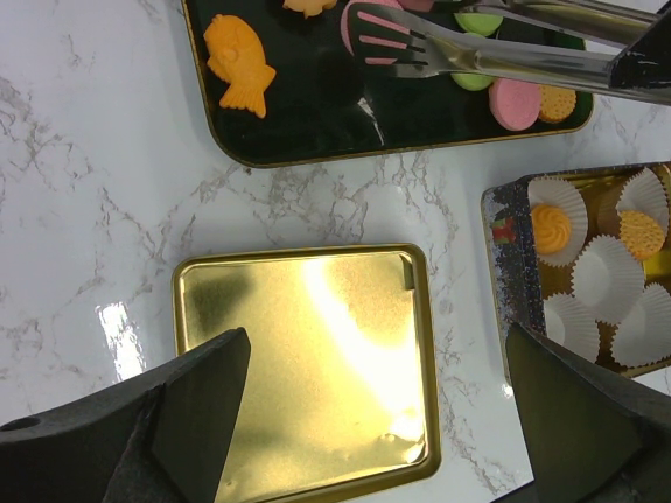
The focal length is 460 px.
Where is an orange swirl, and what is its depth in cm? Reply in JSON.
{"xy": [551, 222], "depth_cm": 37.0}
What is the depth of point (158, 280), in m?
0.285
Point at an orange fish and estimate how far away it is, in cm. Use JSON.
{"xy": [237, 61], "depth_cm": 28.6}
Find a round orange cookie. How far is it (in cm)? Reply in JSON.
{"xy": [642, 233], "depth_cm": 39.9}
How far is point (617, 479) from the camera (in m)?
0.079
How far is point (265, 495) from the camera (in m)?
0.306
